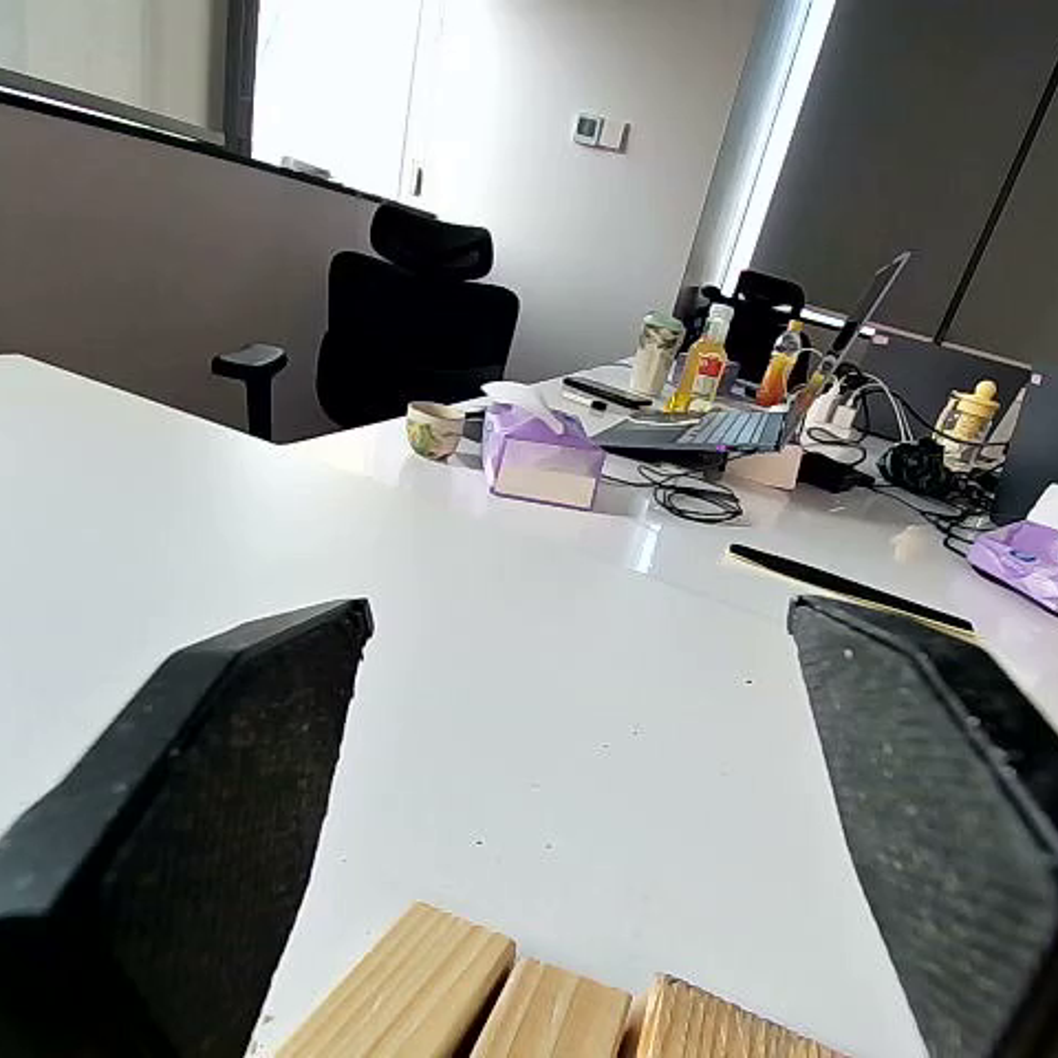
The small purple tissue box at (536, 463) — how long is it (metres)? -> 0.109
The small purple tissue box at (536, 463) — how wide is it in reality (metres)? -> 0.068
